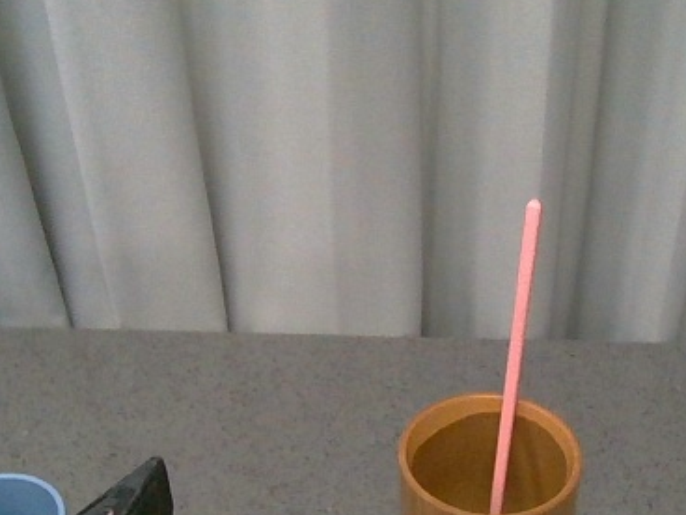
Distance of pixel (658, 178) from camera < 120 centimeters? Answer: yes
Measure how far pixel (619, 306) and pixel (239, 144) are from each other. Answer: approximately 35.3 centimeters
I'd like the distance from the camera to pixel (670, 340). Answer: approximately 62.9 centimeters
